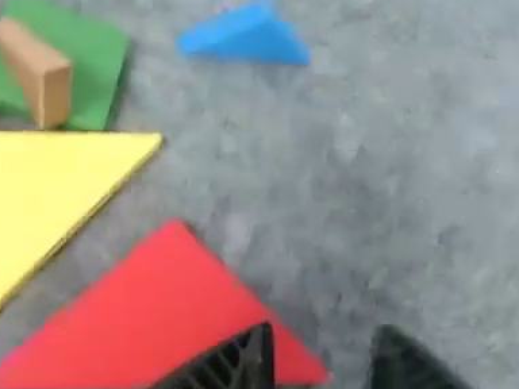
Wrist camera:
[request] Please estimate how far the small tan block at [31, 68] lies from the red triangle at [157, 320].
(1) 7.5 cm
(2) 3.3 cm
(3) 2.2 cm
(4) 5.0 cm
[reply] (1)
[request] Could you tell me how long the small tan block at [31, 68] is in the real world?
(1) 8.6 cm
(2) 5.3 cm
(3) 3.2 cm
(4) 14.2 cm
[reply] (3)
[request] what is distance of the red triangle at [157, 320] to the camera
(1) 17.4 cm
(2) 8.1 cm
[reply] (1)
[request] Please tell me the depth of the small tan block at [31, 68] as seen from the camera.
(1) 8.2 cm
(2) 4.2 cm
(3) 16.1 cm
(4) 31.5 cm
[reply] (3)
